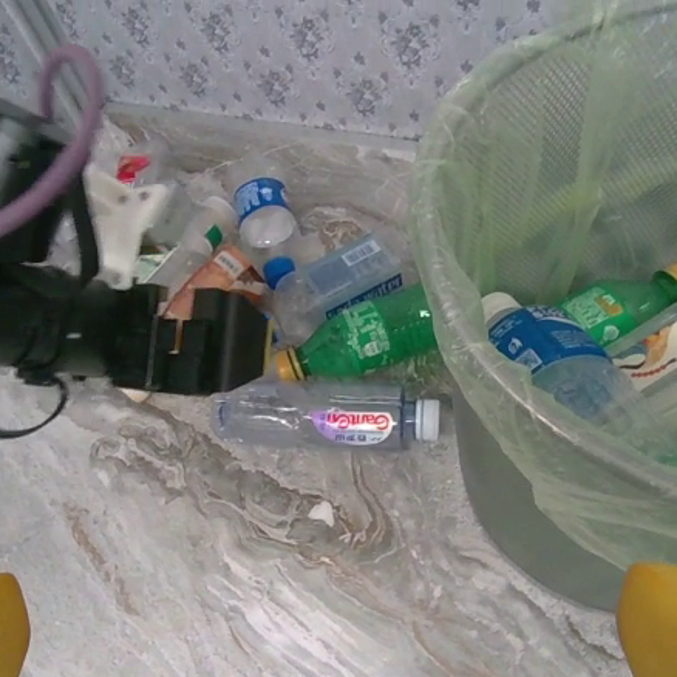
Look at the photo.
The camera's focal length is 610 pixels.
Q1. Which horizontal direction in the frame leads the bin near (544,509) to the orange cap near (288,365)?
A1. Left.

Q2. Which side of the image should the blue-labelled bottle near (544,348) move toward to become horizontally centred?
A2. Left.

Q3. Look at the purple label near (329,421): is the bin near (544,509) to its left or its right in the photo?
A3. Right.

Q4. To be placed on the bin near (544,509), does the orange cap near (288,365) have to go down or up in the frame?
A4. Down.

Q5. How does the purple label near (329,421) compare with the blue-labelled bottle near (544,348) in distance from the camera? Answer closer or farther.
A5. Farther.

